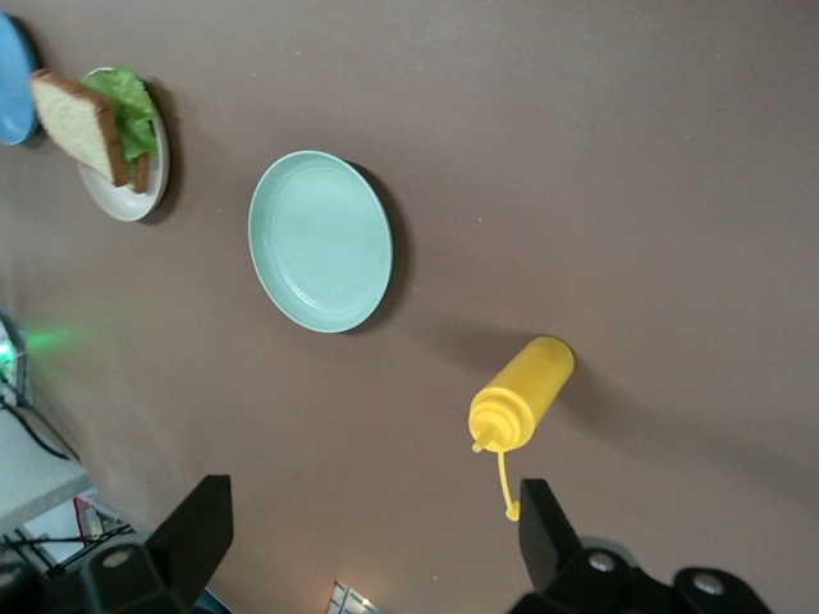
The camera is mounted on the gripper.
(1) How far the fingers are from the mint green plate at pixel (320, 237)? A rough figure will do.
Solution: Roughly 17in.
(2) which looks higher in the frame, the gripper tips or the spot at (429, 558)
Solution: The gripper tips.
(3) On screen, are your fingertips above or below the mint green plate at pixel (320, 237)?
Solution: Below.
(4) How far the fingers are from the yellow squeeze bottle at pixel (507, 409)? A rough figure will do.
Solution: Roughly 7in.
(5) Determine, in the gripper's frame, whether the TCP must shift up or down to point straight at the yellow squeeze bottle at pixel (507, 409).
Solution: Down.
